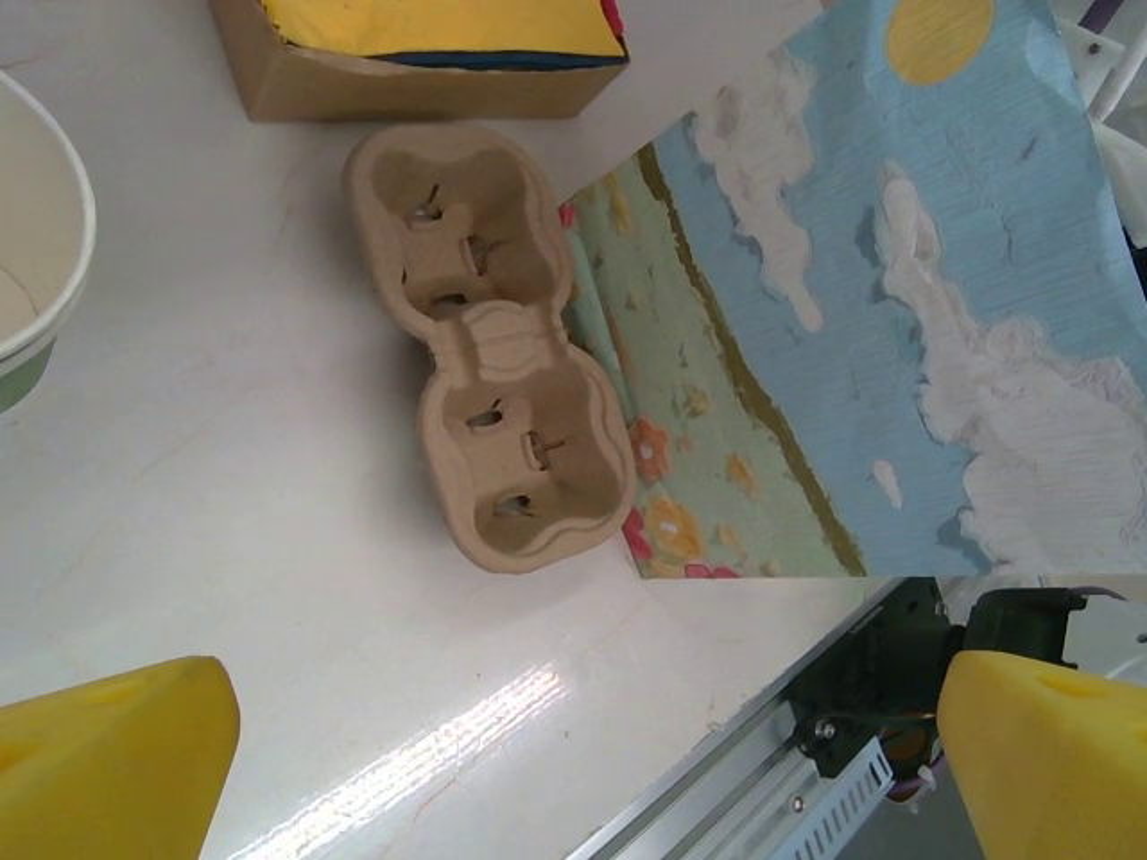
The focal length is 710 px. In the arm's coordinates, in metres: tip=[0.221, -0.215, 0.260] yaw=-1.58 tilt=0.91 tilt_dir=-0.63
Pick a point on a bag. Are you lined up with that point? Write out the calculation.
Bag: pixel (861, 305)
Going straight down, the gripper lands at: (234, 639)
Gap right in the image ≈ 0.157 m
Gap up in the image ≈ 0.112 m
Image right, in the arm's axes = (cos(yaw), sin(yaw)) = (cos(-1.58), sin(-1.58)) = (-0.009, -1.000)
Image up, in the arm's axes = (-sin(yaw), cos(yaw)) = (1.000, -0.009)
Move = gap right × image right + gap up × image up = 0.157 × (-0.009, -1.000) + 0.112 × (1.000, -0.009) = (0.111, -0.158) m
Target = tip + move = (0.221, -0.215) + (0.111, -0.158) = (0.332, -0.373) m
Length of the move = √(0.111² + (-0.158)²) = 0.193 m
Lined up (within 0.02 m)? 0.193 ≥ 0.02, so no
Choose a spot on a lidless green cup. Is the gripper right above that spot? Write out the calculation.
Lidless green cup: pixel (27, 233)
Going straight down, the gripper lands at: (234, 639)
Gap right in the image ≈ -0.084 m
Gap up in the image ≈ 0.123 m
Image right, in the arm's axes = (cos(yaw), sin(yaw)) = (cos(-1.58), sin(-1.58)) = (-0.009, -1.000)
Image up, in the arm's axes = (-sin(yaw), cos(yaw)) = (1.000, -0.009)
Move = gap right × image right + gap up × image up = -0.084 × (-0.009, -1.000) + 0.123 × (1.000, -0.009) = (0.124, 0.083) m
Target = tip + move = (0.221, -0.215) + (0.124, 0.083) = (0.345, -0.132) m
Length of the move = √(0.124² + 0.083²) = 0.149 m
Lined up (within 0.02 m)? 0.149 ≥ 0.02, so no
